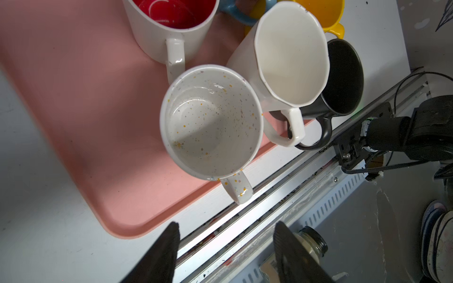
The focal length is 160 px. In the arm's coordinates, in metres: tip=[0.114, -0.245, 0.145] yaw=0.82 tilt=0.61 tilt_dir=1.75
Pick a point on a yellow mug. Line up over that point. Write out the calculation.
Yellow mug: at (326, 10)
Where the gripper would land: (188, 178)
Gap right in the picture ≈ 0.146 m
Gap up in the picture ≈ 0.192 m
Picture right, in the arm's axes = (cos(yaw), sin(yaw)) = (cos(0.82), sin(0.82)) = (0.682, 0.731)
Picture up, in the arm's axes = (-sin(yaw), cos(yaw)) = (-0.731, 0.682)
Move = gap right · picture right + gap up · picture up = 0.146 · (0.682, 0.731) + 0.192 · (-0.731, 0.682) = (-0.041, 0.238) m
Target = tip + move = (0.114, -0.245) + (-0.041, 0.238) = (0.073, -0.007) m
Distance to move = √((-0.041)² + 0.238²) = 0.242 m
Lined up before moving (within 0.02 m)? 0.242 ≥ 0.02, so no
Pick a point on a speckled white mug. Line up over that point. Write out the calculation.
Speckled white mug: at (211, 112)
Where the gripper would land: (188, 178)
Gap right in the picture ≈ 0.031 m
Gap up in the picture ≈ 0.086 m
Picture right, in the arm's axes = (cos(yaw), sin(yaw)) = (cos(0.82), sin(0.82)) = (0.682, 0.731)
Picture up, in the arm's axes = (-sin(yaw), cos(yaw)) = (-0.731, 0.682)
Move = gap right · picture right + gap up · picture up = 0.031 · (0.682, 0.731) + 0.086 · (-0.731, 0.682) = (-0.042, 0.081) m
Target = tip + move = (0.114, -0.245) + (-0.042, 0.081) = (0.072, -0.164) m
Distance to move = √((-0.042)² + 0.081²) = 0.091 m
Lined up before moving (within 0.02 m)? 0.091 ≥ 0.02, so no
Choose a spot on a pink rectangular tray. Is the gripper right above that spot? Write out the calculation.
Pink rectangular tray: at (90, 85)
Where the gripper would land: (188, 178)
Gap right in the picture ≈ -0.107 m
Gap up in the picture ≈ 0.106 m
Picture right, in the arm's axes = (cos(yaw), sin(yaw)) = (cos(0.82), sin(0.82)) = (0.682, 0.731)
Picture up, in the arm's axes = (-sin(yaw), cos(yaw)) = (-0.731, 0.682)
Move = gap right · picture right + gap up · picture up = -0.107 · (0.682, 0.731) + 0.106 · (-0.731, 0.682) = (-0.150, -0.006) m
Target = tip + move = (0.114, -0.245) + (-0.150, -0.006) = (-0.036, -0.251) m
Distance to move = √((-0.150)² + (-0.006)²) = 0.150 m
Lined up (within 0.02 m)? 0.150 ≥ 0.02, so no
